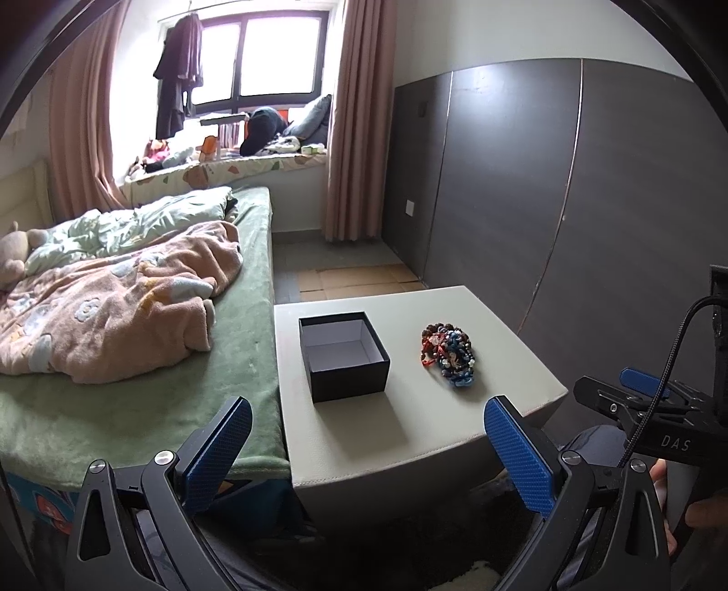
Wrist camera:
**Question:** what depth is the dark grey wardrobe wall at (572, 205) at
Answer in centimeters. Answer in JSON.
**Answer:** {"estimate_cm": 60.1}

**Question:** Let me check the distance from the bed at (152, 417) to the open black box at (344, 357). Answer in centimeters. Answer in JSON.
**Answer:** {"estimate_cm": 31.1}

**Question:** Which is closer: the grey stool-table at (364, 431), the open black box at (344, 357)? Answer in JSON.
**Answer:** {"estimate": "grey stool-table"}

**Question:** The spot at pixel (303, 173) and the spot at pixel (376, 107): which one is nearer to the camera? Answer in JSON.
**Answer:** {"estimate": "spot at pixel (376, 107)"}

